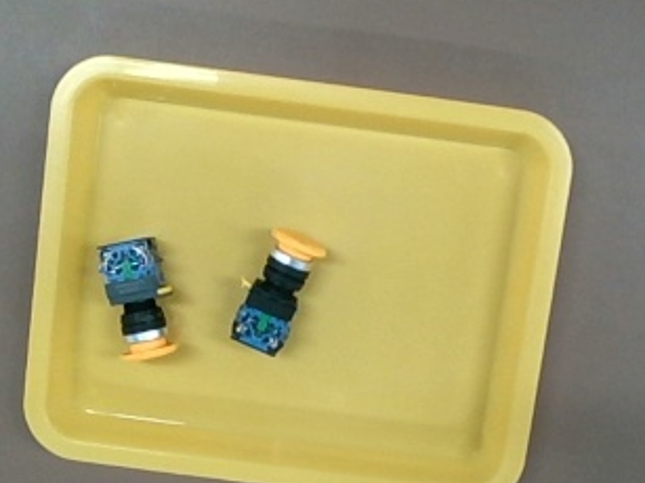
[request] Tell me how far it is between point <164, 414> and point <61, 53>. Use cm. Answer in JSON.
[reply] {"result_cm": 25.3}
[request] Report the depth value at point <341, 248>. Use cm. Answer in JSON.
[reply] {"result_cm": 54.9}
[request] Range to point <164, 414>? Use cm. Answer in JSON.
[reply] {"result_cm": 55.9}
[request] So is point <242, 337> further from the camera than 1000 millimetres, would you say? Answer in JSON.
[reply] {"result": false}
